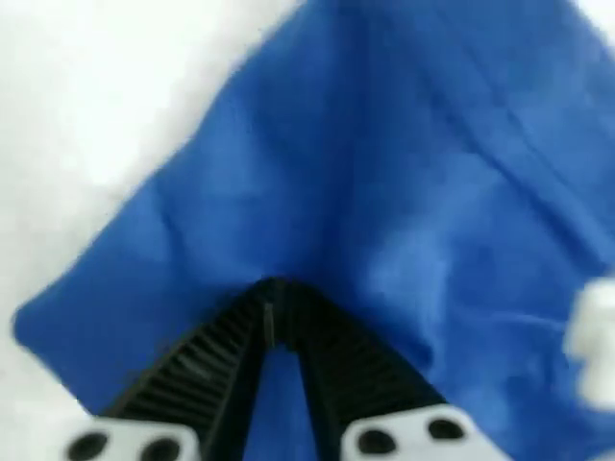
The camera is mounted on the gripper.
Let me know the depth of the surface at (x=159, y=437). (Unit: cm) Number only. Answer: 7.3
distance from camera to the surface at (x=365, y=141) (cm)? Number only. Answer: 11.3
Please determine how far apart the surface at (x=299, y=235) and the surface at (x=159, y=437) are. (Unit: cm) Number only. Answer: 6.4
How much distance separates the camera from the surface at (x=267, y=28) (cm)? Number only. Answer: 11.5
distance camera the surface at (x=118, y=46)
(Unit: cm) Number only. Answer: 11.8
